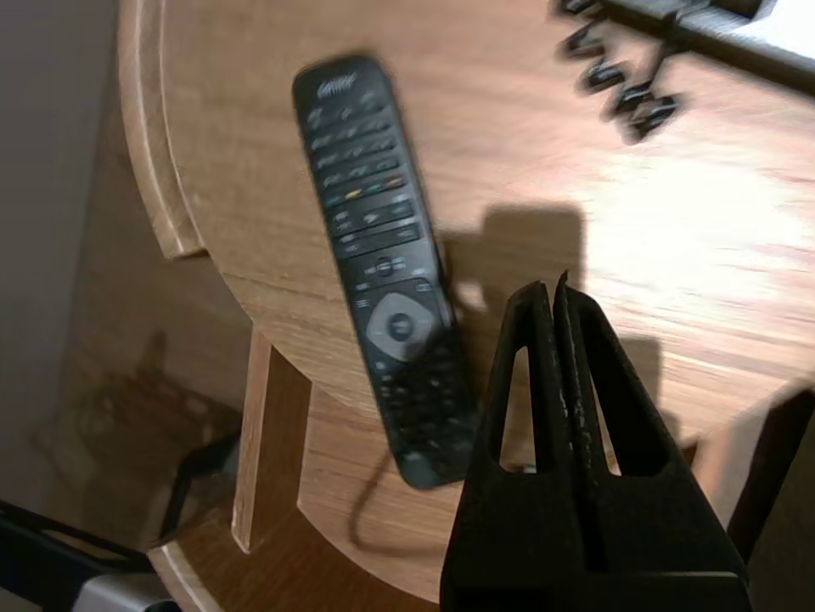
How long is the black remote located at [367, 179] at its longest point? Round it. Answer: 8 inches
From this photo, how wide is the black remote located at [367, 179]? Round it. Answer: 2 inches
